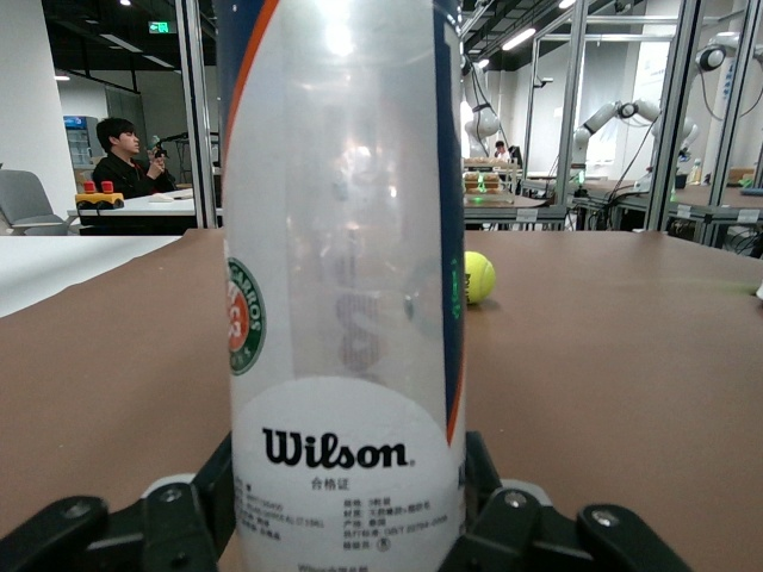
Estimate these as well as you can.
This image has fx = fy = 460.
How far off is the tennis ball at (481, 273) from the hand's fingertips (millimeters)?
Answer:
445
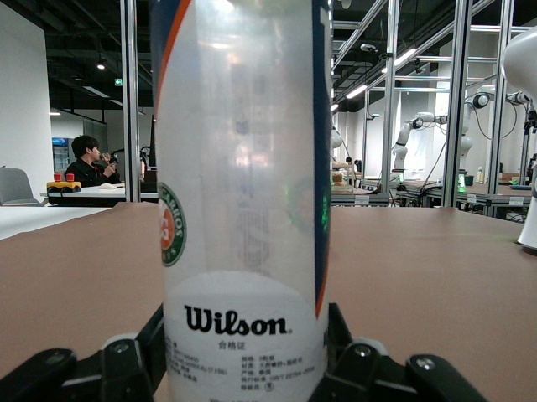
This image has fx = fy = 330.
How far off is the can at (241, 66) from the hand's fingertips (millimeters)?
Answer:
123
